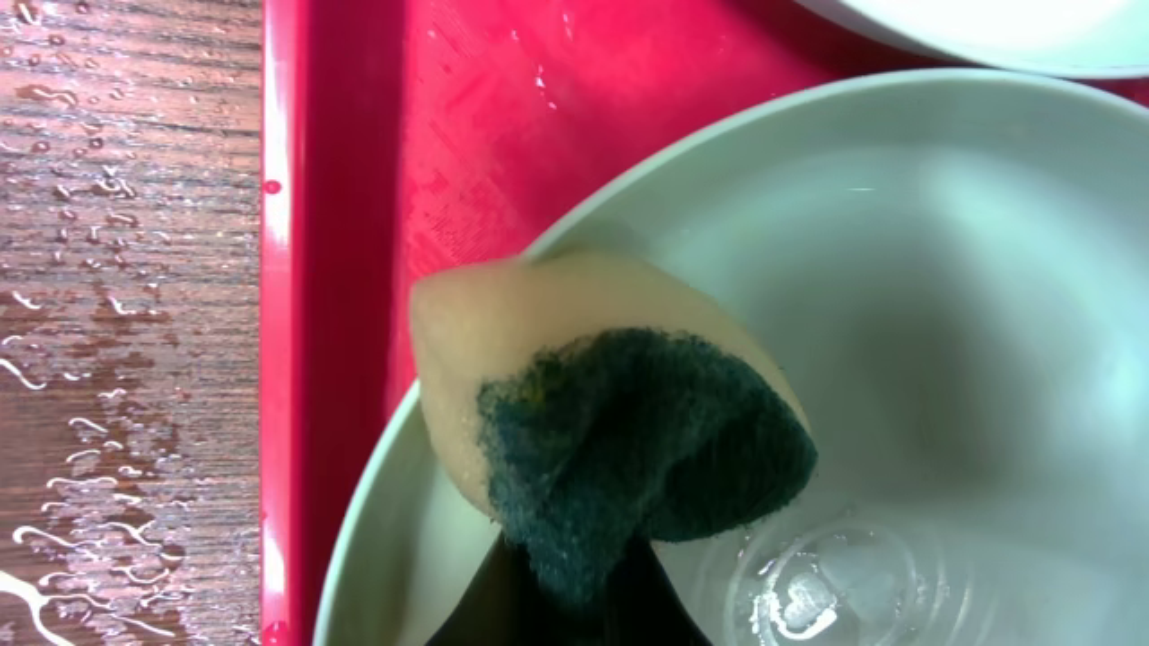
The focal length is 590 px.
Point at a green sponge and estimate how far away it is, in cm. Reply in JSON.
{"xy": [643, 442], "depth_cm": 7.5}
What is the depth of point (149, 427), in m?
0.090
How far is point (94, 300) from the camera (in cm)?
8.6
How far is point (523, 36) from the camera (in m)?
0.088
